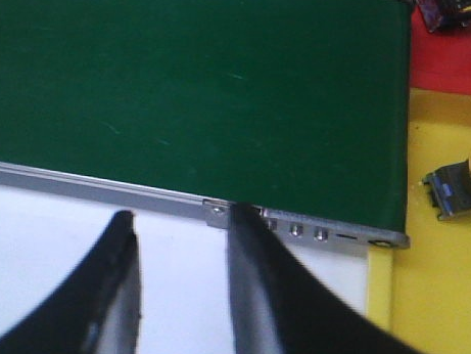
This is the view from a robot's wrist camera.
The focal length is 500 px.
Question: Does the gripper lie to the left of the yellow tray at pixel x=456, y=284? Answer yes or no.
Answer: Yes

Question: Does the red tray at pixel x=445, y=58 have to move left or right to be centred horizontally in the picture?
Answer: Left

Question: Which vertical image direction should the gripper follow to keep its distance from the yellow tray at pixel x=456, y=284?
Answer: Up

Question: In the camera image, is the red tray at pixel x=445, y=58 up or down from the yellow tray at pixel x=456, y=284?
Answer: Up

